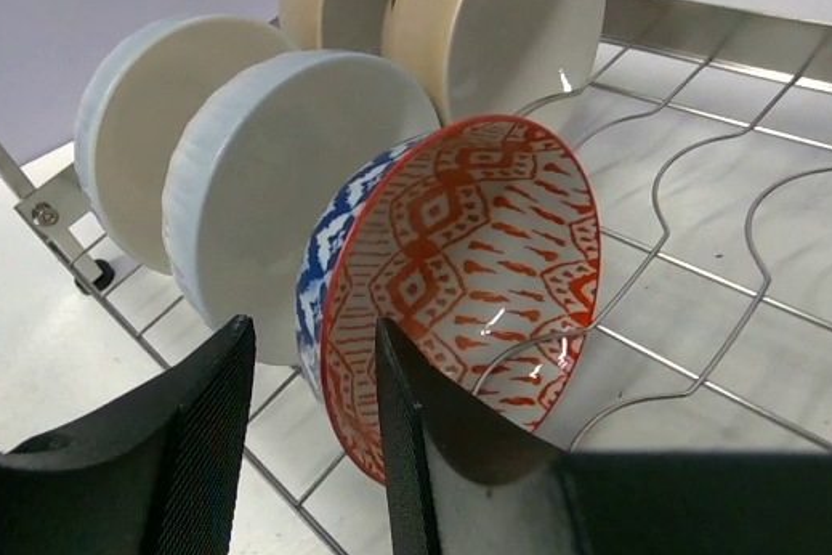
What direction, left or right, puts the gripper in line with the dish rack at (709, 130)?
right
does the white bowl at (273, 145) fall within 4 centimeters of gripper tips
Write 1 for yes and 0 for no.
0
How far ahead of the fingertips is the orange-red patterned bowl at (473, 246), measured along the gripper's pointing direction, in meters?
0.074
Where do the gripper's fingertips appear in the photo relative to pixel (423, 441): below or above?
above
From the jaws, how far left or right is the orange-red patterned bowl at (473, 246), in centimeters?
right: 5.7
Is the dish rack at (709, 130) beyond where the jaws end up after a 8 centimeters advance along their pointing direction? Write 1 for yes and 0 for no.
1
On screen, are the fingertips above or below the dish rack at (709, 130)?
below
